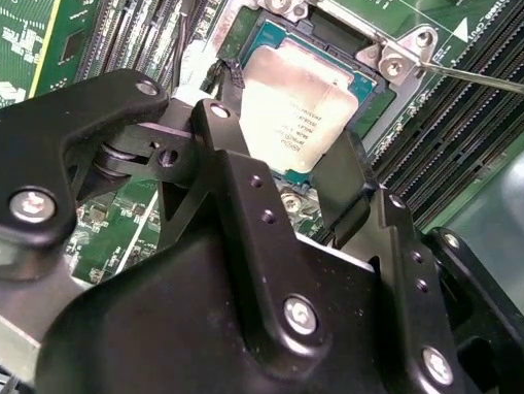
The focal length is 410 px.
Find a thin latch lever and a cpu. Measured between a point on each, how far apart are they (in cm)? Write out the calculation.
Thin latch lever: pixel (503, 85), depth: about 10.7 cm
Cpu: pixel (298, 115), depth: about 15.3 cm
Offset in the image plane: about 5.0 cm
Depth offset = 15.3 - 10.7 = 4.6 cm
Total distance = sqrt(offset in the image plane^2 + depth offset^2) = sqrt(5.0^2 + 4.6^2) = 6.8 cm
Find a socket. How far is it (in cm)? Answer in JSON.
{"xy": [323, 31], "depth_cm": 14.3}
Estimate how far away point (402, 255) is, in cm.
9.4
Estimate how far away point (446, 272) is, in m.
0.109
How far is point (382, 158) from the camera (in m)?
0.167
